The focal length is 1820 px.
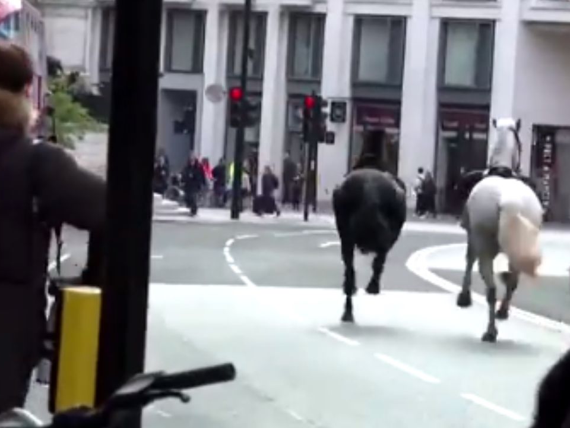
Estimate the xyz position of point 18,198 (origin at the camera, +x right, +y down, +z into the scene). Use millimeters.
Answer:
(-653, -37, 4477)

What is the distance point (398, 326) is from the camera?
17.8 metres

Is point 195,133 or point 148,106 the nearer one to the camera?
point 148,106

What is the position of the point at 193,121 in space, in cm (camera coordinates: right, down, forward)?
(-296, -297, 5884)

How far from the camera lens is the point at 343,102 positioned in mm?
53853

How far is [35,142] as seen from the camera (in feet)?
15.0

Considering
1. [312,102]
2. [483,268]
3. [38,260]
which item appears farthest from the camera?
[312,102]

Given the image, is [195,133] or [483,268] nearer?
[483,268]

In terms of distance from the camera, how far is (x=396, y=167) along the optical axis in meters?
18.8

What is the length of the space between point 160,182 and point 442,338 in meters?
35.8

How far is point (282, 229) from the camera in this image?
41.2 metres

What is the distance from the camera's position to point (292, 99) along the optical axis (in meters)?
61.4

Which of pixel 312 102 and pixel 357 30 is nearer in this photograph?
pixel 312 102

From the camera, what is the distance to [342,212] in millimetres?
17993

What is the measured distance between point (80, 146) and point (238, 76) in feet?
115

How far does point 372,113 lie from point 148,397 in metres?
58.5

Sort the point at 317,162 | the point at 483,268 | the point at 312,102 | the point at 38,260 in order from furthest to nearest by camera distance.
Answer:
the point at 317,162, the point at 312,102, the point at 483,268, the point at 38,260

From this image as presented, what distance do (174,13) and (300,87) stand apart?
16.6ft

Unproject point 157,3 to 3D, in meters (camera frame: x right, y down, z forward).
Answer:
(-0.35, -0.57, 4.95)

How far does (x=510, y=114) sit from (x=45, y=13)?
1492cm

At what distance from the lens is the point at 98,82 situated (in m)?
53.8

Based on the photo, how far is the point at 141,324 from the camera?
4781 millimetres

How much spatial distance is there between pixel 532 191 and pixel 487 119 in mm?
42854
